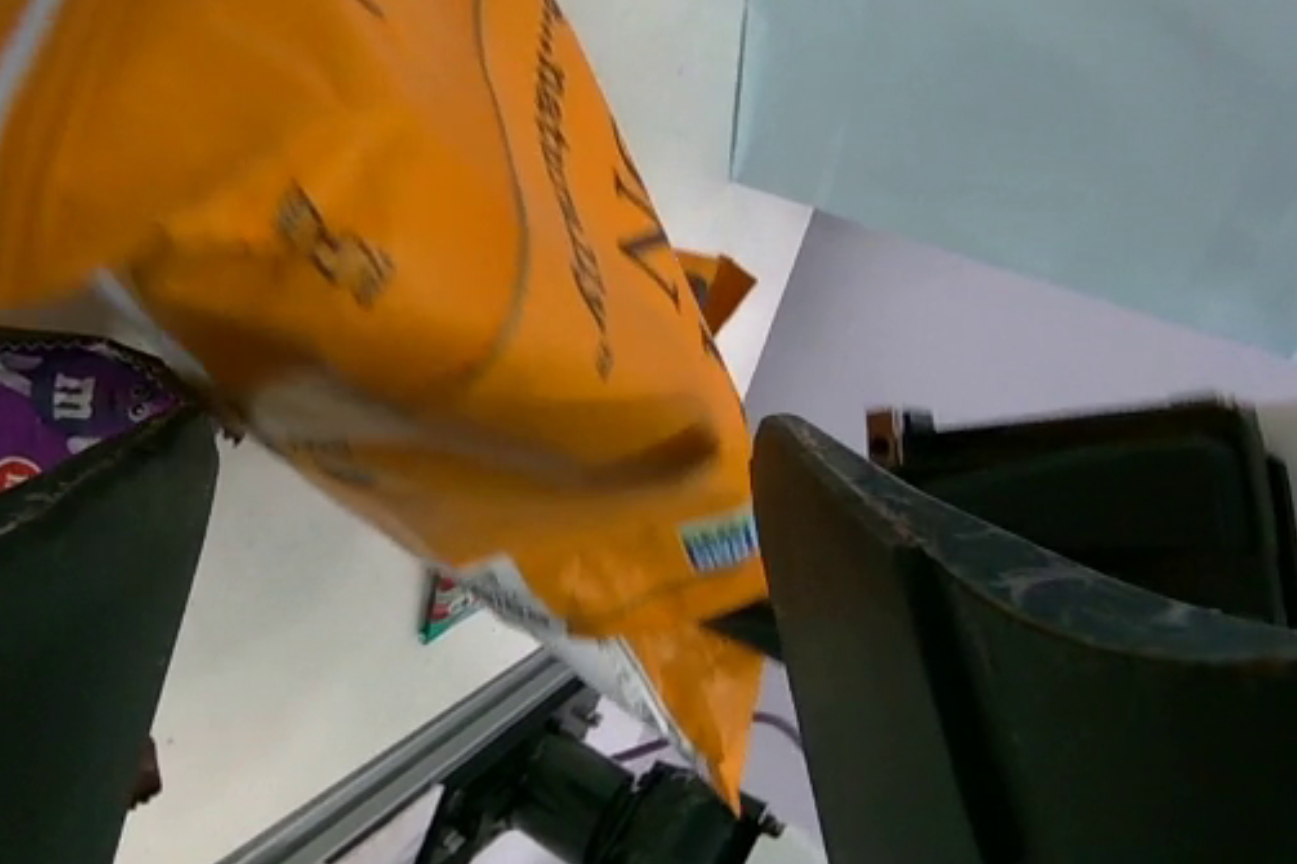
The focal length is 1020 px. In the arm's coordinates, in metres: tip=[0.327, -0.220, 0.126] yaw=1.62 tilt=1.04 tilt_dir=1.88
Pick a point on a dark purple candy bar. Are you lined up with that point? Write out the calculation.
Dark purple candy bar: at (37, 398)
Where the gripper would land if it went straight down: (478, 433)
Error right in the image: about -0.015 m
Error up in the image: about -0.024 m, after correcting for the viewing angle (in raw pixels, the point is above the landing spot)
Image right, in the arm's axes = (cos(yaw), sin(yaw)) = (cos(1.62), sin(1.62)) = (-0.049, 0.999)
Image up, in the arm's axes = (-sin(yaw), cos(yaw)) = (-0.999, -0.049)
Move = error right * image right + error up * image up = -0.015 * (-0.049, 0.999) + (-0.024) * (-0.999, -0.049) = (0.025, -0.014) m
New position = tip + move = (0.327, -0.220) + (0.025, -0.014) = (0.352, -0.234) m
Length of the move = sqrt(0.025^2 + (-0.014)^2) = 0.029 m
Lined up (within 0.02 m)? 0.029 >= 0.02, so no
